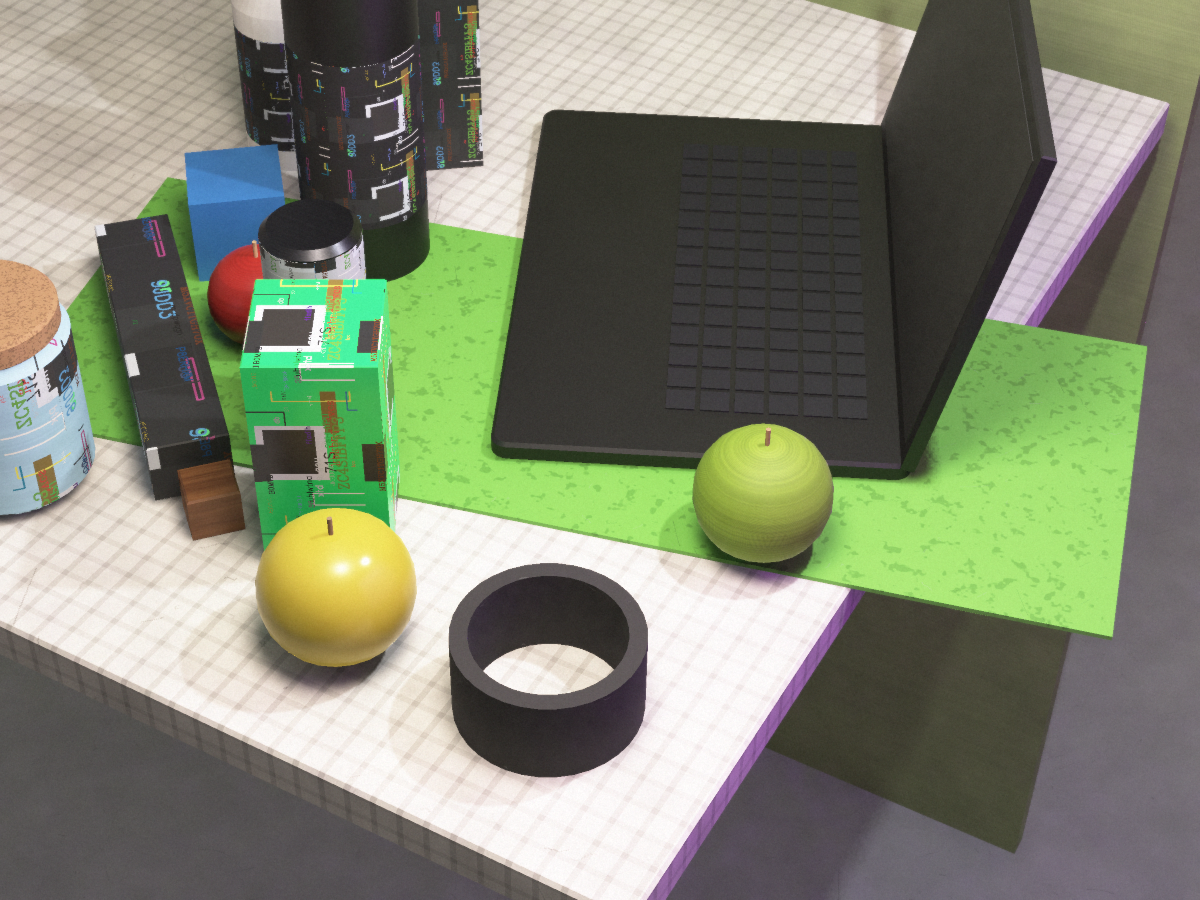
> how far between the block at pixel (211, 499) and the spot at (380, 309)
Roughly is fine. Say it as you would aloud.
Fourteen centimetres
> From this vantage point, how far off is the block at pixel (211, 499)? Roughly is fine. Say it as you would aloud.
One hundred six centimetres
> I'd like the distance from the camera to the laptop at pixel (776, 263). Roughly is fine. Say it as you would aloud.
One hundred twenty-four centimetres
> How far is the spot at (582, 245) from me, looking through this camera? Roughly is fine. Say it as you would aloud.
One hundred twenty-five centimetres
> Find the depth of the spot at (805, 380). Roughly is fine. Say it as you would aloud.
One hundred sixteen centimetres
